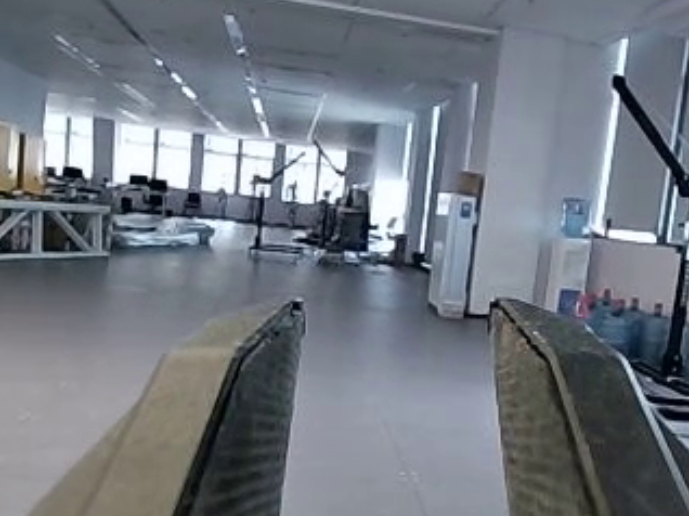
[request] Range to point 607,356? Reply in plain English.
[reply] The depth is 0.071 meters.
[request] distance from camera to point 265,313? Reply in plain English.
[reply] It's about 0.086 meters away.
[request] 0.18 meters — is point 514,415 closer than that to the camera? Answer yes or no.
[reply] yes
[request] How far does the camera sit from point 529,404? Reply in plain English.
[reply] The camera is 0.075 meters from point 529,404.
